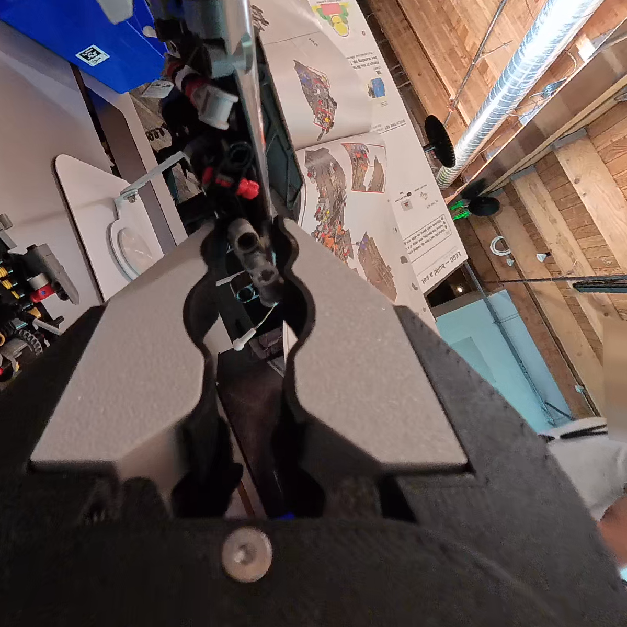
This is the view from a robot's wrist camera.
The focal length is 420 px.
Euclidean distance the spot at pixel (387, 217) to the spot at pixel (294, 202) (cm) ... 19
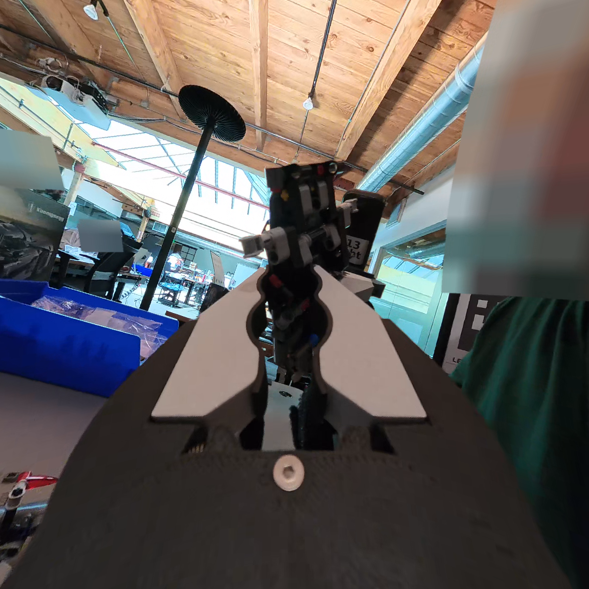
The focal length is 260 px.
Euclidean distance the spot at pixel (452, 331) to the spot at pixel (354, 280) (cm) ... 62
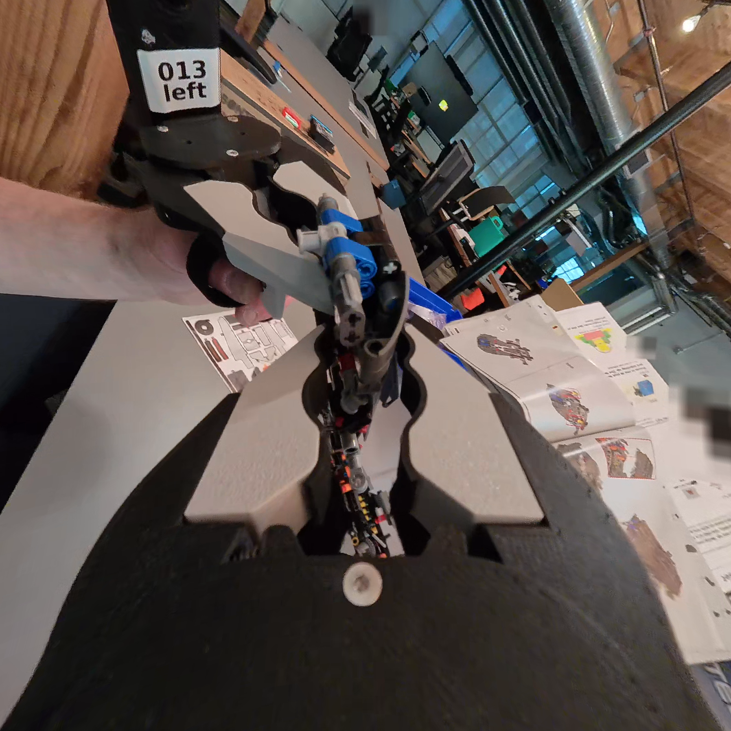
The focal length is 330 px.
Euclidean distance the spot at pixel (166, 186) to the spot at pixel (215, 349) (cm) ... 29
